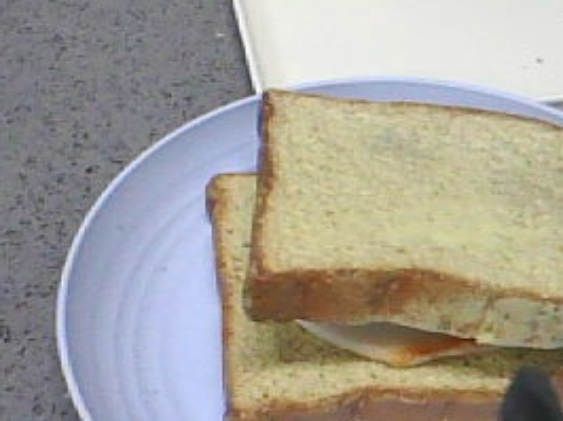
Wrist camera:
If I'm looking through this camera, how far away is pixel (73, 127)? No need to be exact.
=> The depth is 0.45 m.
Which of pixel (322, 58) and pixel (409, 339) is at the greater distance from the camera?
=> Pixel (322, 58).
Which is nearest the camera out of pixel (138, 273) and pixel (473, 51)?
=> Pixel (138, 273) is closest.
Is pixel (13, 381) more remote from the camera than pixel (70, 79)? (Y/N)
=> N
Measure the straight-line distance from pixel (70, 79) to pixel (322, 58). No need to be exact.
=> My estimate is 0.12 m.
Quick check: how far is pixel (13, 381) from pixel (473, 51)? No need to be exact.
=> approx 0.26 m
